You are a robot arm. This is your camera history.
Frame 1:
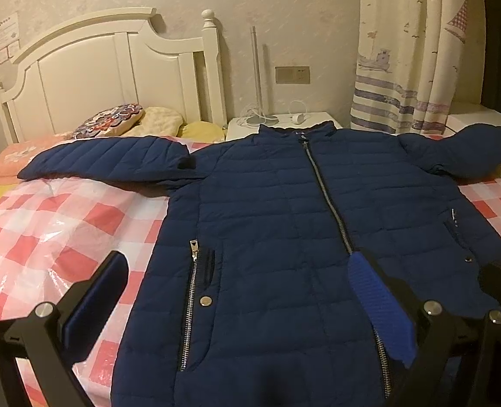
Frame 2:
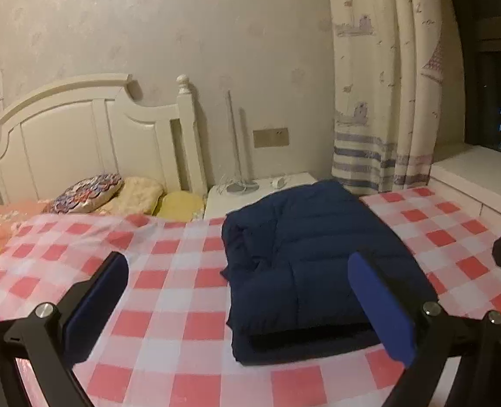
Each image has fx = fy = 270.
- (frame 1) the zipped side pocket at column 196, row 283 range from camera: 29.9 centimeters
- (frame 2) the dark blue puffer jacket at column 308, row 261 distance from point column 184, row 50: 118.0 centimeters
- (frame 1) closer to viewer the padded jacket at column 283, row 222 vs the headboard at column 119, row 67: The padded jacket
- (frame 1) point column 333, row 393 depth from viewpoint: 17.9 centimeters
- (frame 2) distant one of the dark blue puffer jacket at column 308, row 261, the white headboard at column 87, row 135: The white headboard
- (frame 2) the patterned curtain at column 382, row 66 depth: 76.4 centimeters
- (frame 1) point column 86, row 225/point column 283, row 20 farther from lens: Point column 283, row 20
